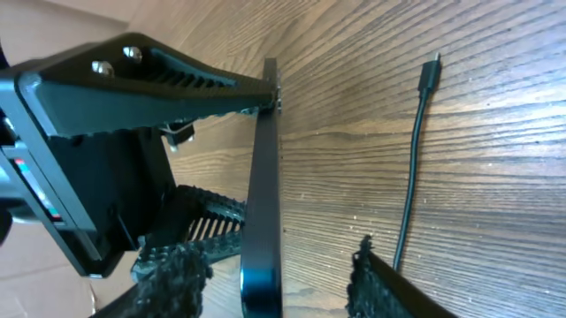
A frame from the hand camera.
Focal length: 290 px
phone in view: yes
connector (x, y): column 430, row 72
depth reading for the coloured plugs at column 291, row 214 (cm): no coloured plugs visible
